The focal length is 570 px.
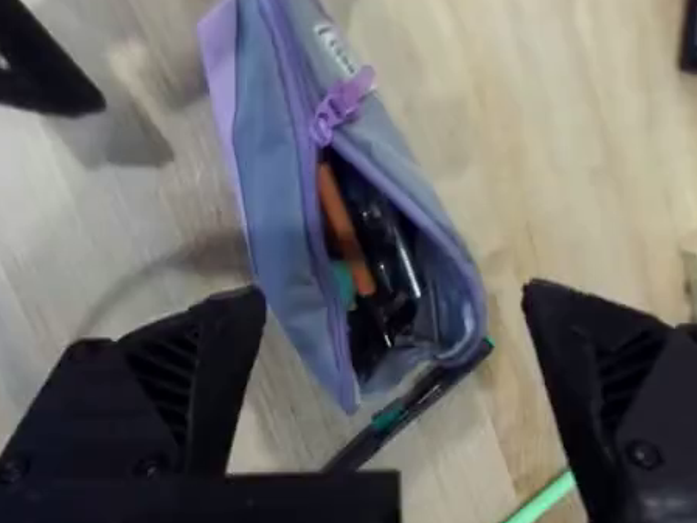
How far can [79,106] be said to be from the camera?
0.20 m

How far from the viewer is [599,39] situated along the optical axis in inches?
14.03

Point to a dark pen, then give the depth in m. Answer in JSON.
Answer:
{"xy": [399, 410], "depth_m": 0.351}

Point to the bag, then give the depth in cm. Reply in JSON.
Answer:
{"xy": [337, 221], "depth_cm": 29.9}

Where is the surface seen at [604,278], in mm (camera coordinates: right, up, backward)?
(173, -12, -371)

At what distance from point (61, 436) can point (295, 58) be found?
172 millimetres

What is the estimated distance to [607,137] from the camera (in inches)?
14.30

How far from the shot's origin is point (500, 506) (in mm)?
372

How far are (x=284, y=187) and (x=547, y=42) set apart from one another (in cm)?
21.1

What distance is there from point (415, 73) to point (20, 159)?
8.78 inches

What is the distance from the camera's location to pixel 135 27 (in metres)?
0.32

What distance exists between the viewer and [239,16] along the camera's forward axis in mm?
273

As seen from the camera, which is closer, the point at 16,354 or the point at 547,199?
the point at 16,354

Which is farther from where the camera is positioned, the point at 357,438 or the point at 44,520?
the point at 357,438

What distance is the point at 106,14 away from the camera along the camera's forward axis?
0.31m

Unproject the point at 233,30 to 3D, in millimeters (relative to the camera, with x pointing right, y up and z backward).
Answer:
(-58, 119, -295)

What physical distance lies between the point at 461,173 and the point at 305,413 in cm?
17.7

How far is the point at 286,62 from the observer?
0.24 meters

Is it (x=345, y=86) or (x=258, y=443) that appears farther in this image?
(x=258, y=443)
